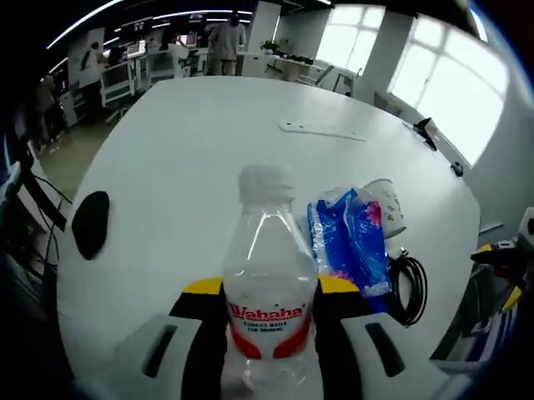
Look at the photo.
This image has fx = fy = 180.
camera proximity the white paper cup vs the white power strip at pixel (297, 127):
the white paper cup
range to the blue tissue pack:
19.2 centimeters
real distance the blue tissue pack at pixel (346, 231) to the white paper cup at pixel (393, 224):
8.5 centimeters
